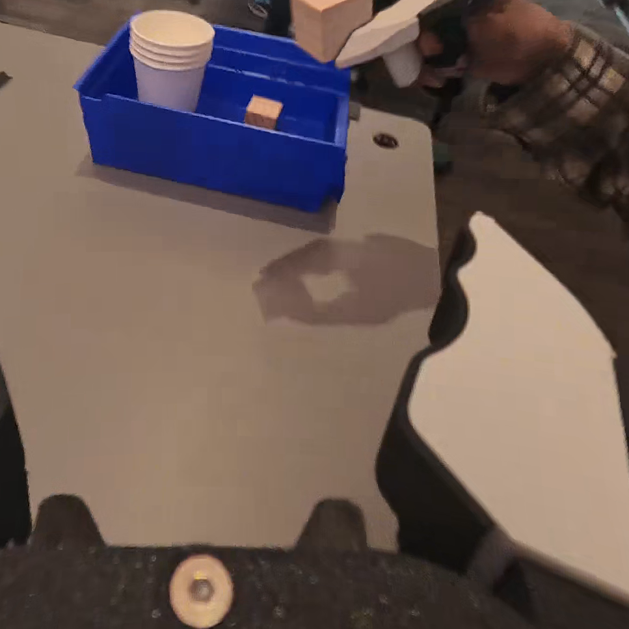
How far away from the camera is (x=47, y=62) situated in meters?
0.651

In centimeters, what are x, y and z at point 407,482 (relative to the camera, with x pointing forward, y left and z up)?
(7.9, -1.1, -2.2)

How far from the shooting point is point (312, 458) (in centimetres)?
42.1

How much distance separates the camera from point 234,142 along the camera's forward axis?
1.661ft

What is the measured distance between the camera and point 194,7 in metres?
2.496

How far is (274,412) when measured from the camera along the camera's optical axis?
433mm

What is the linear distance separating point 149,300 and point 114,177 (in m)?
0.181

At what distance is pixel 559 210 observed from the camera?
2.068 metres

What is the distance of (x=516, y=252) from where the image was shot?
0.113m

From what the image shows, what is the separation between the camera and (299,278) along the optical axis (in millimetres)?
525

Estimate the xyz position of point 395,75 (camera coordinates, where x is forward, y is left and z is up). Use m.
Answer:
(0.375, -0.056, 0.174)

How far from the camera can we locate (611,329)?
1731mm

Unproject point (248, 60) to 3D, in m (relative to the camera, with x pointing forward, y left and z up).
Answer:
(0.637, 0.086, 0.332)
